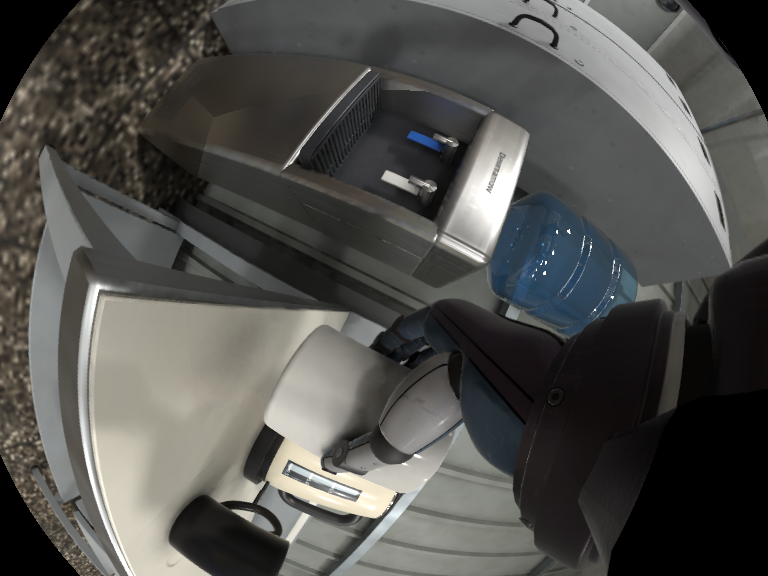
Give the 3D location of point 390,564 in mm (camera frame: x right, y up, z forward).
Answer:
(29, -1240, 637)

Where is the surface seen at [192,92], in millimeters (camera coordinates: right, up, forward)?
(-486, 496, 367)

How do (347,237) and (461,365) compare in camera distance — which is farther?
(347,237)

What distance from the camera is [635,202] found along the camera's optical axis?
404 mm

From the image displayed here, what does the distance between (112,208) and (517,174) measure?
2.822ft

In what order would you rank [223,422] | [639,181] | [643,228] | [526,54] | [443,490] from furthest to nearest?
[443,490] > [643,228] > [639,181] > [526,54] > [223,422]

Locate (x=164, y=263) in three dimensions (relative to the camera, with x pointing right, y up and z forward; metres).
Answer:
(-0.688, 0.077, 0.577)

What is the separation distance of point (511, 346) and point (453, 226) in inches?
11.48

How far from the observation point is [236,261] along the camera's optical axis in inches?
23.06

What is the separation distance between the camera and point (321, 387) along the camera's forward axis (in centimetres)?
11.2

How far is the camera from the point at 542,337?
5.8 centimetres

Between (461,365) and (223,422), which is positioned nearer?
(461,365)

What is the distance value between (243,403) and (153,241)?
0.668 m

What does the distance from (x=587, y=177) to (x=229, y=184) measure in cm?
96.6

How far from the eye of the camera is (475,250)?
12.78 inches

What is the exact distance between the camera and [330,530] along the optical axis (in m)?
0.663

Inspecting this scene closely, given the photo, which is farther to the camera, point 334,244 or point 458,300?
point 334,244

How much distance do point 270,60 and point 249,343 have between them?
625 mm

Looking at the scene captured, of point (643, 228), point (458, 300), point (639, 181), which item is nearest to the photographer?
point (458, 300)

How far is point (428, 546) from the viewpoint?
0.652 metres

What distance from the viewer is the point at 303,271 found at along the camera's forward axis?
664 mm

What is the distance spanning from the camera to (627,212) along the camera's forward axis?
453mm

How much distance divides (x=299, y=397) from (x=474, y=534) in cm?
121.7
